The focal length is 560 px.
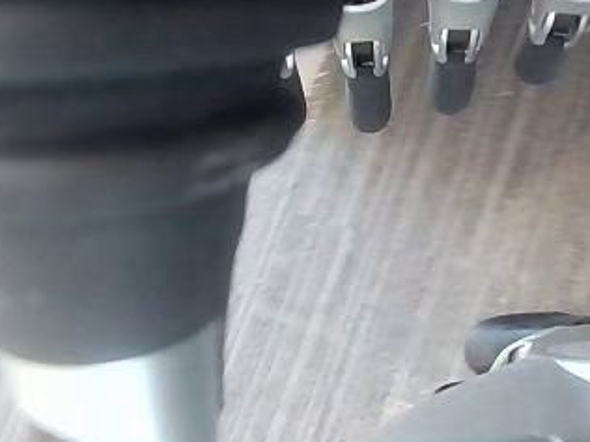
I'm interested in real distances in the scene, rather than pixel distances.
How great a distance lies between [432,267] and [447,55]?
0.416m

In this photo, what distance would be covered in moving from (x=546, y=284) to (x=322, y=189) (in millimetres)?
255

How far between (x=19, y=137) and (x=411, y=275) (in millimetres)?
552

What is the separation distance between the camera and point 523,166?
0.569 metres

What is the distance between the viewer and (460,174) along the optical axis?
587 millimetres

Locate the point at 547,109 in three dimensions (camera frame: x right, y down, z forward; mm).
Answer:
(265, -117, 573)

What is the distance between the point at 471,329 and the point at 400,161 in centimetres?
19.3

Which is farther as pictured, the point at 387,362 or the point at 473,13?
the point at 387,362

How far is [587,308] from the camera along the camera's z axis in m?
0.526

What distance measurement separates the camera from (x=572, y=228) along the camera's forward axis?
0.543m

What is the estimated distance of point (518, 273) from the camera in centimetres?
55.0

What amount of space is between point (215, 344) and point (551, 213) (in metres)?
0.550

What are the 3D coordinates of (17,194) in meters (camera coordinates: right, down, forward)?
(-0.026, -0.002, 0.054)

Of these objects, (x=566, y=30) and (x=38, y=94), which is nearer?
(x=38, y=94)

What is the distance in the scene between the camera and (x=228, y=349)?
2.053 feet

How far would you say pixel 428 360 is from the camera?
558mm

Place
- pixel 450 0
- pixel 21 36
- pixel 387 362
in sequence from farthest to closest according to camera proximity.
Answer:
pixel 387 362
pixel 450 0
pixel 21 36

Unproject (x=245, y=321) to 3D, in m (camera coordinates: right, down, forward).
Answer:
(-0.054, 0.111, 0.627)

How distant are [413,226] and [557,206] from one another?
0.476 ft

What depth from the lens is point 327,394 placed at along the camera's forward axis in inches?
22.94

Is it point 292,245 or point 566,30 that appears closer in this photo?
point 566,30

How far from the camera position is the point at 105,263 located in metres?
0.059

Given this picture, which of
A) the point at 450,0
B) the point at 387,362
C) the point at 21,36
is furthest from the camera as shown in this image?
the point at 387,362
